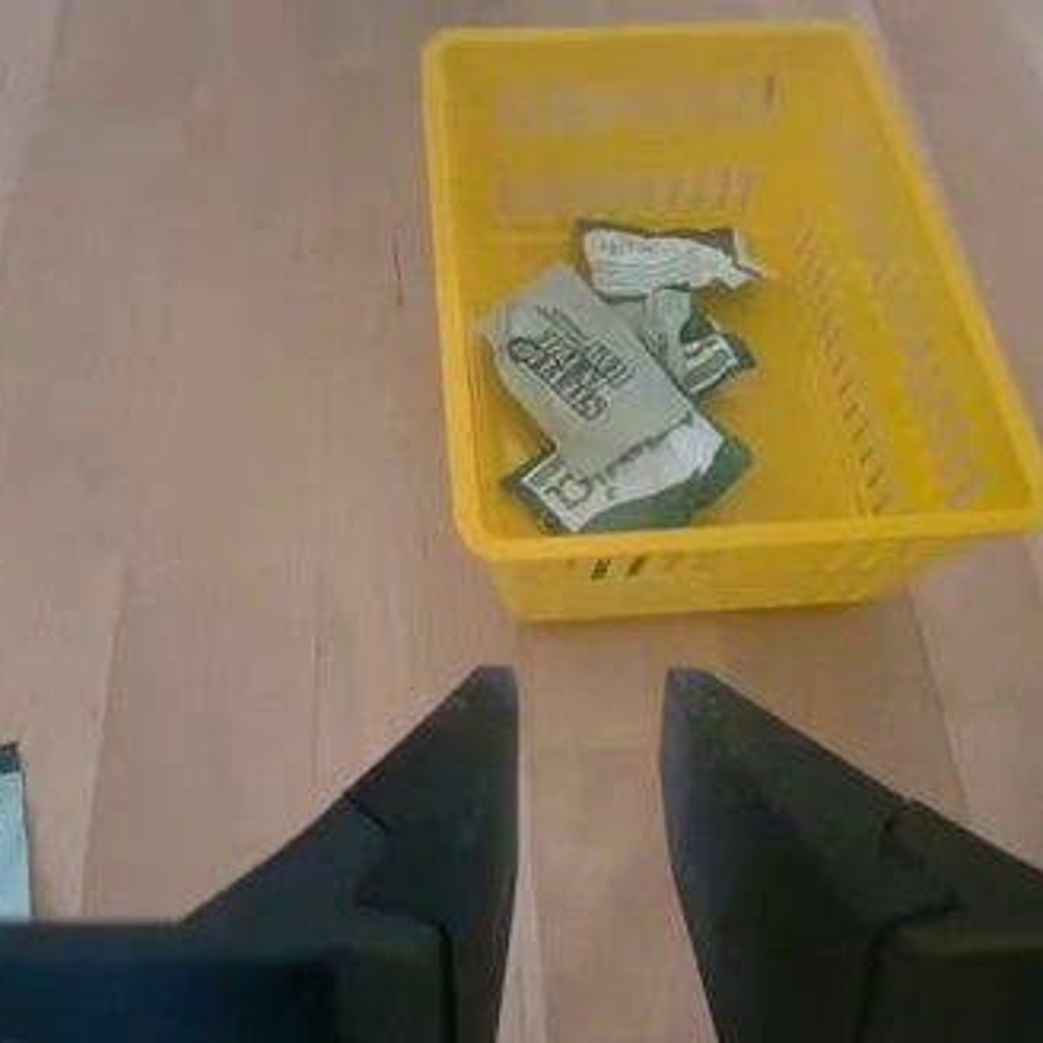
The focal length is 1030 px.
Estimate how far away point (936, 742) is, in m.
0.226
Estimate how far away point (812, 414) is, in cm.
26.7
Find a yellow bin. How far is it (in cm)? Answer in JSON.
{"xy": [694, 125], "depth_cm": 27.5}
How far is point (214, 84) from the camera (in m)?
0.332
